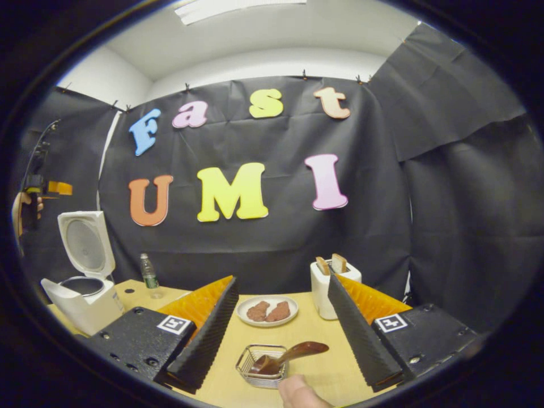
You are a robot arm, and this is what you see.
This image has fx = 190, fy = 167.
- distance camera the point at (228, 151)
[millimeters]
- Its depth is about 960 mm.
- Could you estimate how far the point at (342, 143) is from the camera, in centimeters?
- Roughly 90.1 cm.
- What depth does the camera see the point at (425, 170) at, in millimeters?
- Approximately 628 mm.
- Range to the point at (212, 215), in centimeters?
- About 90.9 cm.
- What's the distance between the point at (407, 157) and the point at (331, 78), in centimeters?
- Just about 85.3 cm.
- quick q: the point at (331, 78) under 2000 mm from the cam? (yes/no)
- Yes
